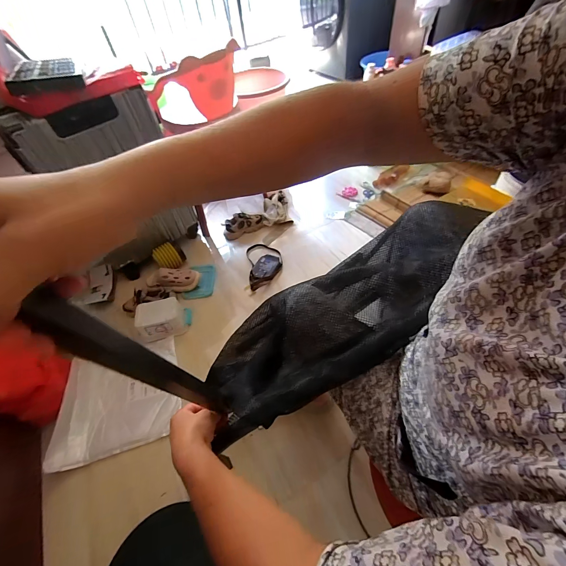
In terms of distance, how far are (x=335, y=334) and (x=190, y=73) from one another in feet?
3.087

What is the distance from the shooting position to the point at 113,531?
2.544 feet

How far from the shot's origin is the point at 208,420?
40.0cm

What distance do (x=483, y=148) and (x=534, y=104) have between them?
0.130 feet

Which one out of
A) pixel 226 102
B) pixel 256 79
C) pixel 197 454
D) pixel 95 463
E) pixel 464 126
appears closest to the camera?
pixel 464 126

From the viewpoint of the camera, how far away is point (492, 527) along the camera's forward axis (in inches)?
5.54

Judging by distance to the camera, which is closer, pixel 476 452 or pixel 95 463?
pixel 476 452

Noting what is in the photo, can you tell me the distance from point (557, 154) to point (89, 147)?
1.133m

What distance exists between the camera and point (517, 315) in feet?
0.716

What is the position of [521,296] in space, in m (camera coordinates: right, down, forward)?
(0.179, 0.010, 0.218)

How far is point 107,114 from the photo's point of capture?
3.037ft

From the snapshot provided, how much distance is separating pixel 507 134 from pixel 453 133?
0.118 feet

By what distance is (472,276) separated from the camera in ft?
0.910

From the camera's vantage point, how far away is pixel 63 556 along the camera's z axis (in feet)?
2.363

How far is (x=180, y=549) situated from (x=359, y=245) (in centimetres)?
122.4

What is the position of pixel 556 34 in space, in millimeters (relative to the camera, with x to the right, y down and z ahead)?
(166, -151, 176)

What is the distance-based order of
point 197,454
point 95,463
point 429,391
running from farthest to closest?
point 95,463 → point 197,454 → point 429,391

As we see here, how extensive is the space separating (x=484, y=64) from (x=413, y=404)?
14.88 inches

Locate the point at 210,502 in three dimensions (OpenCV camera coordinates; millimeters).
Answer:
(-69, 207, 273)

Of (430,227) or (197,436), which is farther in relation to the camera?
(430,227)

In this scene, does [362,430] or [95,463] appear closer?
[362,430]

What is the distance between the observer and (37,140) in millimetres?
821

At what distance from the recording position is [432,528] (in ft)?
0.556
